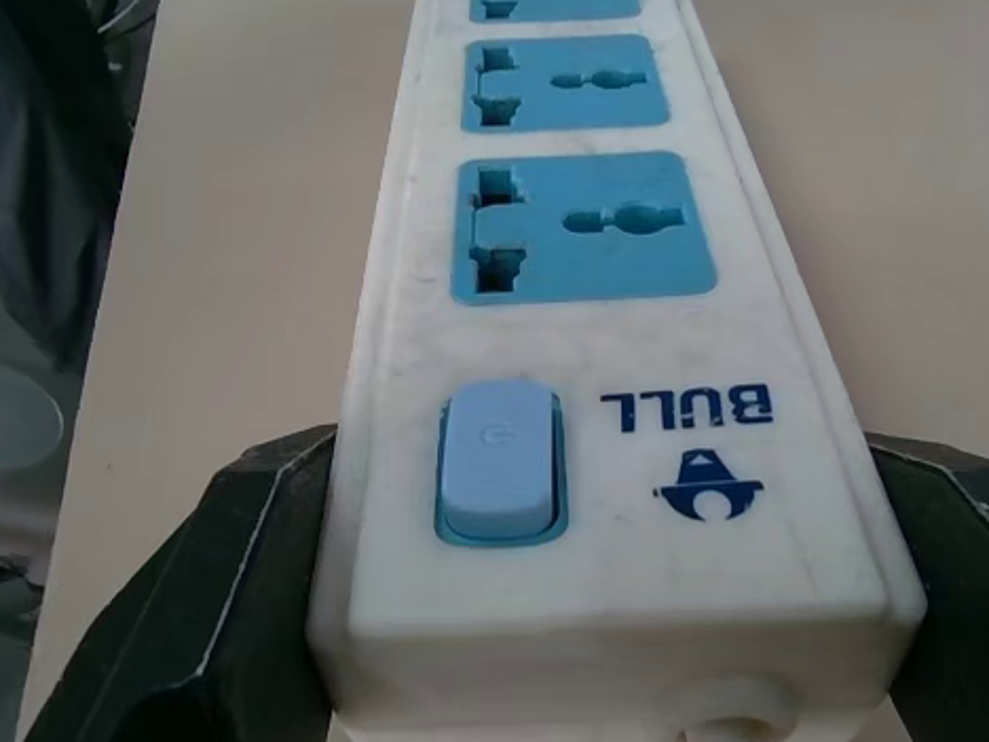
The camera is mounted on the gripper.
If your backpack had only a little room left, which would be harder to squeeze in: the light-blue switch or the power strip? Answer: the power strip
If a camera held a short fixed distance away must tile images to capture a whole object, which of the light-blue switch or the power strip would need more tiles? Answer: the power strip
